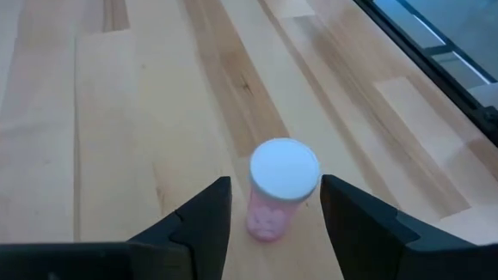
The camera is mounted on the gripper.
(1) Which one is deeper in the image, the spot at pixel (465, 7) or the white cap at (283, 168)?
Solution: The spot at pixel (465, 7) is more distant.
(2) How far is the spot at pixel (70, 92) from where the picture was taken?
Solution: The camera is 19.7 cm from the spot at pixel (70, 92).
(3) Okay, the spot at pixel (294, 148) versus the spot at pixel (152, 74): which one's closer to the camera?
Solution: Looks like the spot at pixel (294, 148).
